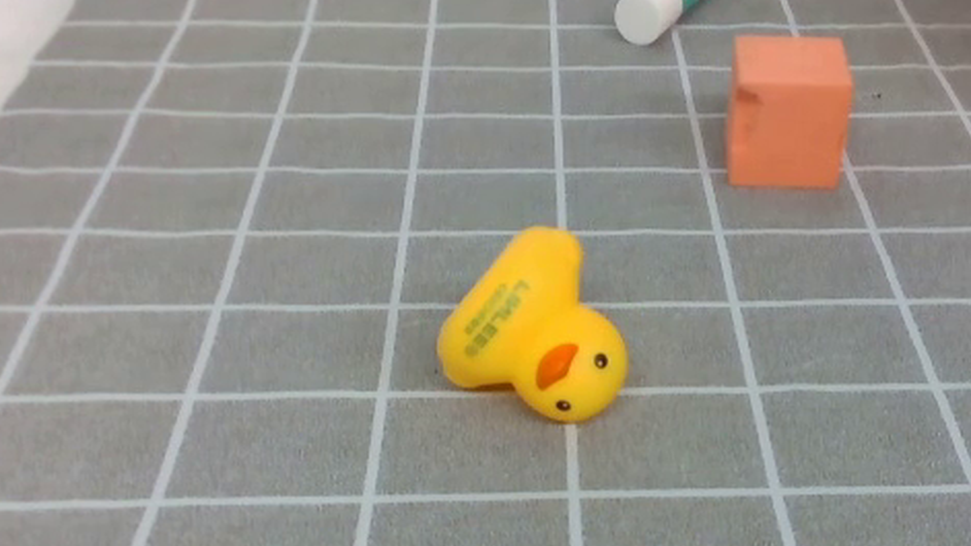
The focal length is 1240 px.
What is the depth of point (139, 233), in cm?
38.8
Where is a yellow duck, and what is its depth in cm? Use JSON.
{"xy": [522, 330], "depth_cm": 30.0}
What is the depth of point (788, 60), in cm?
40.5
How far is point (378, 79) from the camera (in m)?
0.476
